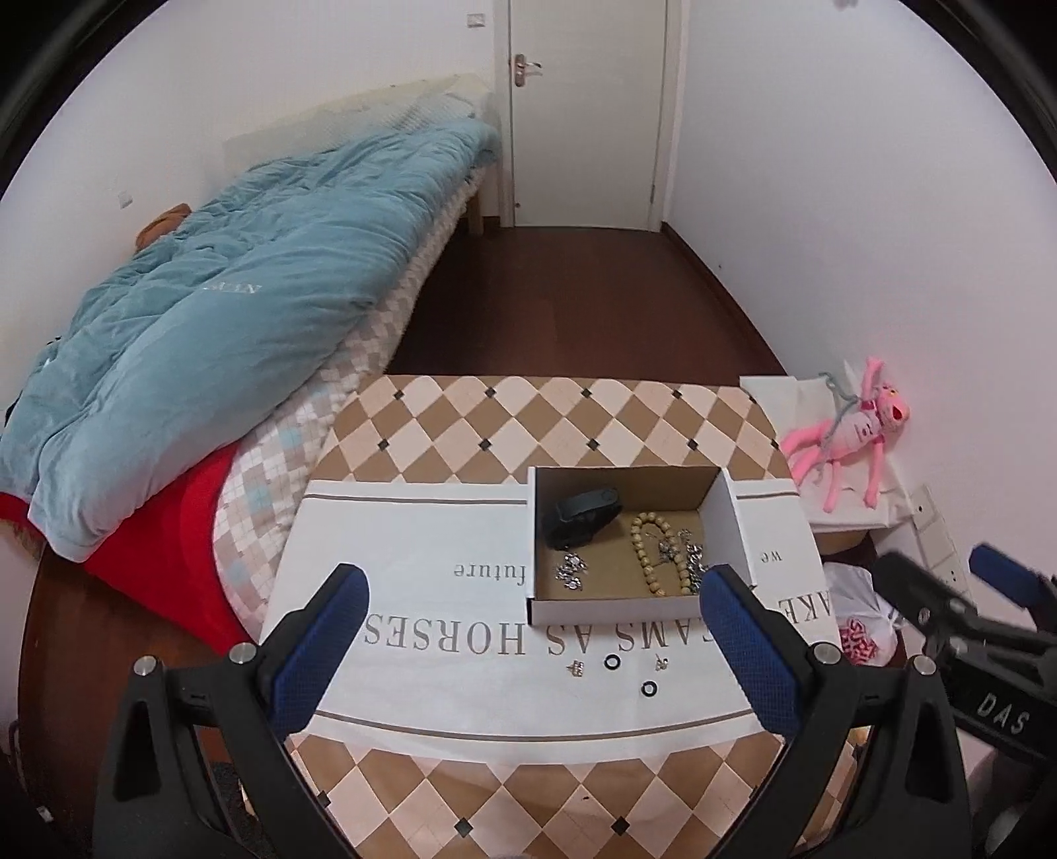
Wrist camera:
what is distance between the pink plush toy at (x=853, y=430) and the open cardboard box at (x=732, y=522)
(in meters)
0.660 meters

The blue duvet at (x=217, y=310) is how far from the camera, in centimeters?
36.1 centimeters

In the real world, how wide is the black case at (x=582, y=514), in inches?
2.8 inches

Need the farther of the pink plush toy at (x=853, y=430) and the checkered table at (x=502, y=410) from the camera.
the pink plush toy

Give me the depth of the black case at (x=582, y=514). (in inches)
13.4 inches

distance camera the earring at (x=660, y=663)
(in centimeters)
29.6 centimeters

